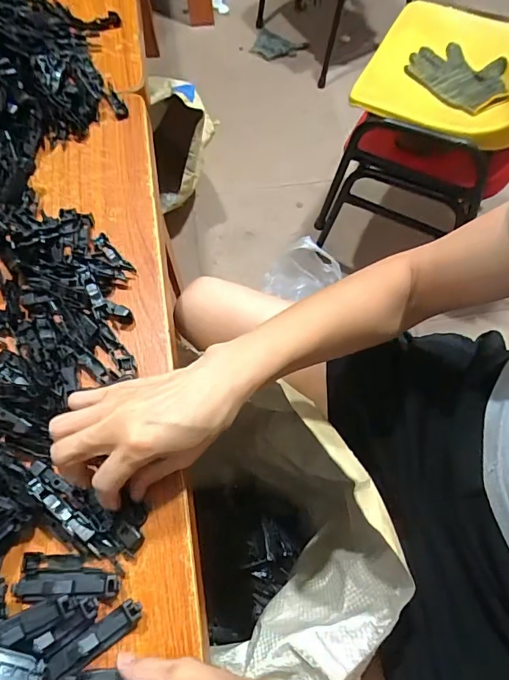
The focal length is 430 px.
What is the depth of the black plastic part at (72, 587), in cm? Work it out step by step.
Edge pixels: (14, 586), (120, 584)
Actual size ~ 7.3 cm
Apparent size = sqrt((120 - 14)**2 + (586 - 584)**2) = 106 px
Distance = focal length * actual size / apparent size = 430 * 7.3 / 106 = 29.6 cm
